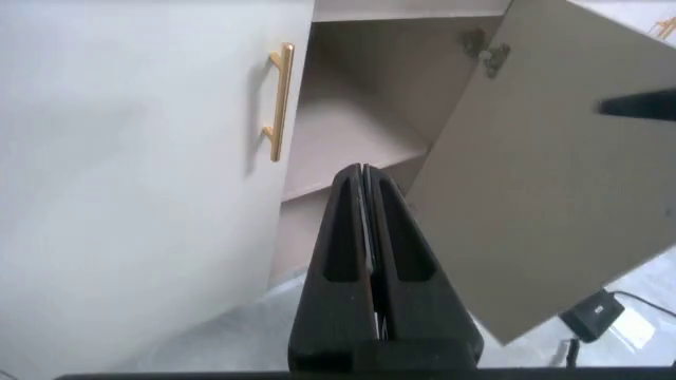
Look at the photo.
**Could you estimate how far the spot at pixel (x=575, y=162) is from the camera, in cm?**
55.7 centimetres.

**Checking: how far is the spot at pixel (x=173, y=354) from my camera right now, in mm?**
747 millimetres.

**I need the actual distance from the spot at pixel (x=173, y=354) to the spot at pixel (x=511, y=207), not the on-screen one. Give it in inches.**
30.6 inches.

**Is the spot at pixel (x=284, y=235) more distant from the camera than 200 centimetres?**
Nope.

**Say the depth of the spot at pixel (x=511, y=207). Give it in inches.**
26.3 inches.

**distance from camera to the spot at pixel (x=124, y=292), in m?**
0.486 metres.

